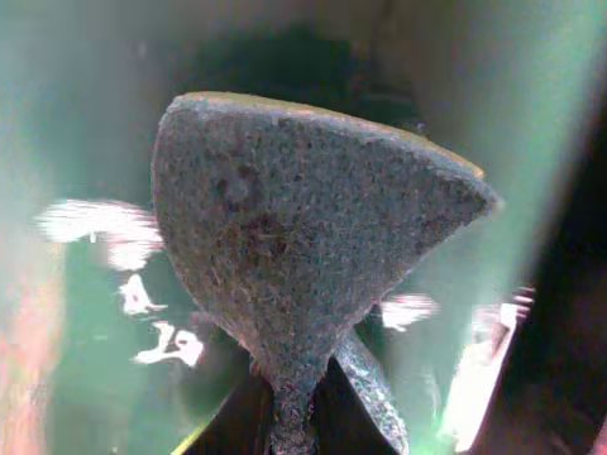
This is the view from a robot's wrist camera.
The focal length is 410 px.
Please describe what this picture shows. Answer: The picture shows a grey speckled sponge with a yellowish edge, pinched by dark gripper tips in front of a blurred, glossy green background.
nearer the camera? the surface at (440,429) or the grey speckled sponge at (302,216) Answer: the grey speckled sponge at (302,216)
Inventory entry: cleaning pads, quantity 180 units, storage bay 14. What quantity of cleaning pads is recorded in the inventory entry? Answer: The inventory entry records a quantity of 180 units.
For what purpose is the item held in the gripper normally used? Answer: It is normally used for wiping and scrubbing things clean.
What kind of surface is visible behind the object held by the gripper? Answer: A shiny green surface
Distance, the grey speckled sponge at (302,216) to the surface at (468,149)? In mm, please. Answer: around 65 millimeters
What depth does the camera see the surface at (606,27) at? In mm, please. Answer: around 105 millimeters
